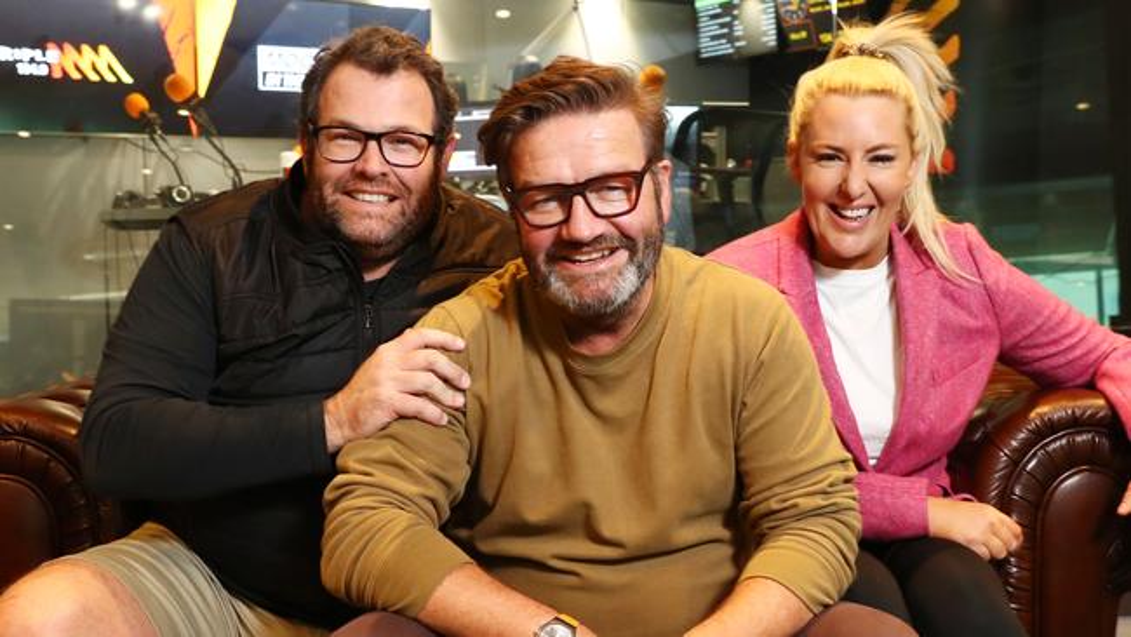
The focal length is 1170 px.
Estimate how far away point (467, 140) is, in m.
4.66
